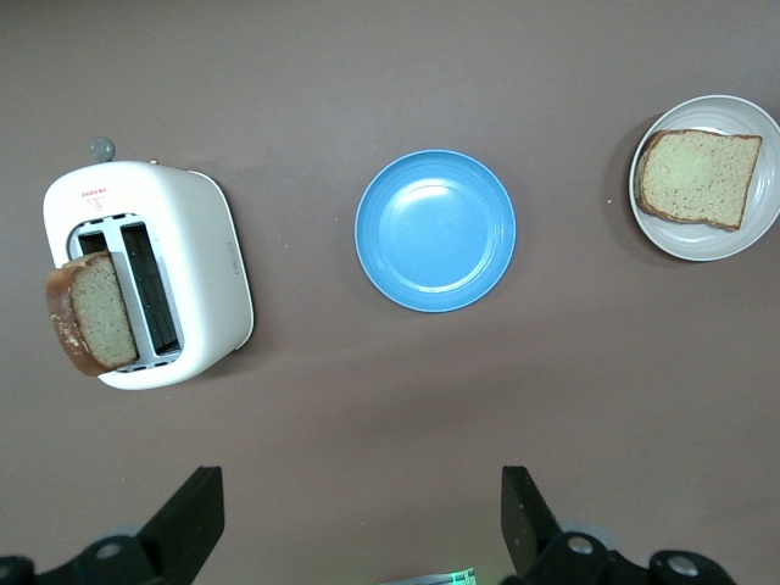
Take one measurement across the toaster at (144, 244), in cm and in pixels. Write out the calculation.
Actual span ≈ 21.7 cm
Opposite edges: (121, 161), (182, 381)
Span in the image = sqrt((182 - 121)^2 + (381 - 161)^2) = 228 px
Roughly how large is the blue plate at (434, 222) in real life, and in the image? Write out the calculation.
Actual span ≈ 19.9 cm
Opposite edges: (435, 150), (435, 311)
Span in the image = 311 - 150 = 161 px
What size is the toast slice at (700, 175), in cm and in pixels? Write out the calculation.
Actual span ≈ 13.3 cm
Opposite edges: (639, 165), (748, 184)
Span in the image = sqrt((748 - 639)^2 + (184 - 165)^2) = 111 px
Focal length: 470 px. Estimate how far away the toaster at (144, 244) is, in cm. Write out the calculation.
Distance = focal length * actual span / span in the image = 470 * 21.7 / 228 = 44.7 cm
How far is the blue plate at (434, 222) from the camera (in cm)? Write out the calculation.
Distance = focal length * actual span / span in the image = 470 * 19.9 / 161 = 58.1 cm
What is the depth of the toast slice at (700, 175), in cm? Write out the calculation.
Distance = focal length * actual span / span in the image = 470 * 13.3 / 111 = 56.3 cm
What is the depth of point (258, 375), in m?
0.635
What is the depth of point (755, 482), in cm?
66.0
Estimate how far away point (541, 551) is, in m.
0.111
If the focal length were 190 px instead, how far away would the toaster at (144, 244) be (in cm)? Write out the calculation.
Distance = focal length * actual span / span in the image = 190 * 21.7 / 228 = 18.1 cm
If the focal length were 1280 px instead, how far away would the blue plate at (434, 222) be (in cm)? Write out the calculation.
Distance = focal length * actual span / span in the image = 1280 * 19.9 / 161 = 158.2 cm
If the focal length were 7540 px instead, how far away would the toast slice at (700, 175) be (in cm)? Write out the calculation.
Distance = focal length * actual span / span in the image = 7540 * 13.3 / 111 = 903.4 cm
